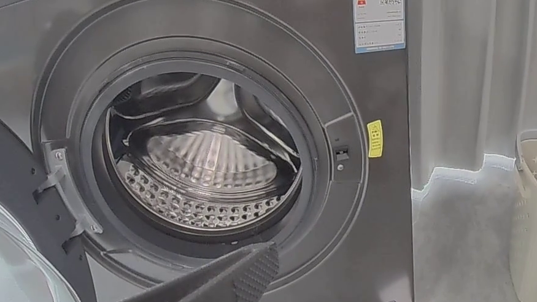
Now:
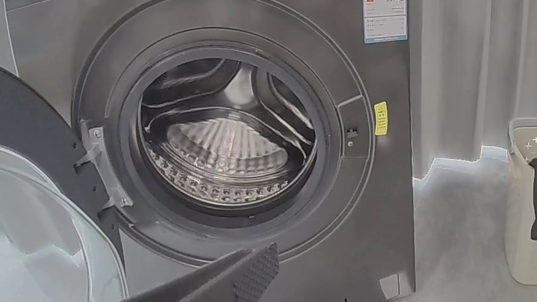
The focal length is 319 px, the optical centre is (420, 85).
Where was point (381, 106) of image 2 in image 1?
[375, 125]
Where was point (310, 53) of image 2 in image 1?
[291, 64]
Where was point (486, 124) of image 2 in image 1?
[490, 131]
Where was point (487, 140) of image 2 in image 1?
[490, 148]
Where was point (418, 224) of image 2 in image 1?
[417, 240]
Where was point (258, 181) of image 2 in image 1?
[245, 197]
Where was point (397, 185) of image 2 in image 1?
[394, 210]
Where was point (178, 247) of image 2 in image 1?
[156, 275]
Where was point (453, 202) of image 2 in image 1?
[455, 216]
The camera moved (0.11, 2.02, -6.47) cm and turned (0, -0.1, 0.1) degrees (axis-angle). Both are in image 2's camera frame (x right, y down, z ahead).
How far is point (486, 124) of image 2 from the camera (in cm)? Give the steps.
Match in image 1: (490, 131)
Lens distortion: small
With the camera's turn undone = (490, 131) rotated by (0, 0.1, -0.1) degrees = (491, 131)
Disparity in y = 131 − 124 = 7 px, too small to triangulate
Depth ≈ 125.7 cm
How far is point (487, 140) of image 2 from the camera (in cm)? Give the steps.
Match in image 1: (490, 148)
Lens distortion: small
With the camera's turn undone = (490, 148) rotated by (0, 0.1, -0.1) degrees = (491, 148)
Disparity in y = 148 − 140 = 8 px, too small to triangulate
Depth ≈ 129.0 cm
